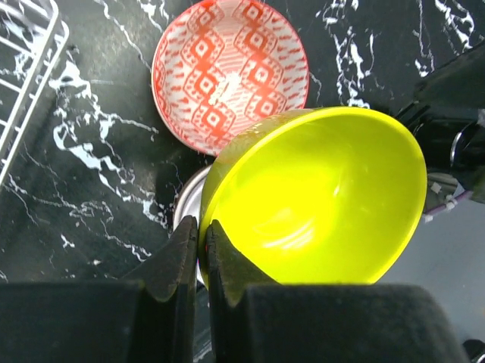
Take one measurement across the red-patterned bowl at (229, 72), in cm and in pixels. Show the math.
True size ≈ 11.7 cm
Opposite edges: (157, 107), (294, 30)
Size in pixels = √((294 − 157)² + (107 − 30)²) = 157 px
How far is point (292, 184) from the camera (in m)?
0.185
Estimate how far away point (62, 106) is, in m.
0.281
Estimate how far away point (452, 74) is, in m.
0.170
